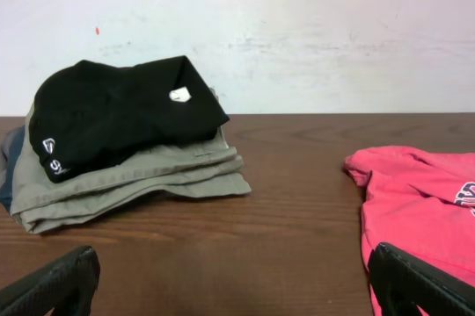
### If you were moving the T-shirt at (439, 205) instead, would you move it left or right, as the camera sees it, to put it dead centre?
left

### Tapping the black garment at (108, 114) on its left edge sends it which way, toward the centre or away from the centre of the image?
toward the centre

